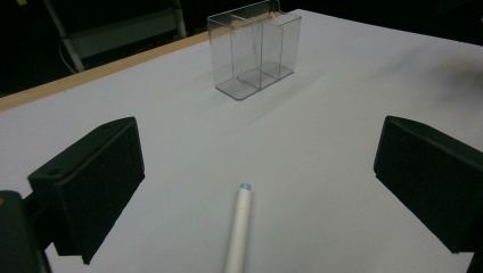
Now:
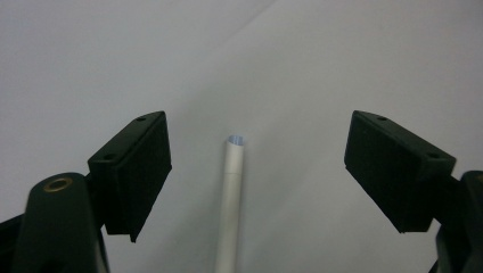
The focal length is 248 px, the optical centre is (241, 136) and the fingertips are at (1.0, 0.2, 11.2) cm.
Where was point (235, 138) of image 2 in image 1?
[245, 184]
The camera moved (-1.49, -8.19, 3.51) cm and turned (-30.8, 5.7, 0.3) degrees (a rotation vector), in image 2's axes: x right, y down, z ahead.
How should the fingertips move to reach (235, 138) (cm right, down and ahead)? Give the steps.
In image 1: (245, 184)
Lens distortion: small
Corrected for the turn = (245, 184) rotated by (30.8, -5.7, -0.3) degrees = (219, 46)
Parallax in y = 46 - 138 = -92 px
Pixels from centre = 46 - 136 = -90 px
Depth = (focal length · move down - pixels from centre · move ahead) / parallax = (248 · (-8.19) - (-90) · 3.51) / (-92) = (-2031.12 - (-315.9)) / (-92) = -1715.22 / (-92) = 18.6 cm
Right of the camera = (x - centre x) · depth / focal length = (235 - 241) · 18.6 / 248 = -0.5 cm
Down from the camera = (y - centre y) · depth / focal length = (138 - 136) · 18.6 / 248 = 0.2 cm
From the fingertips = (right, down, depth) - fingertips = (-0.5, 0.2, 18.6) - (1.0, 0.2, 11.2) = (-1.5, 0.0, 7.4) cm
Between the fingers? no
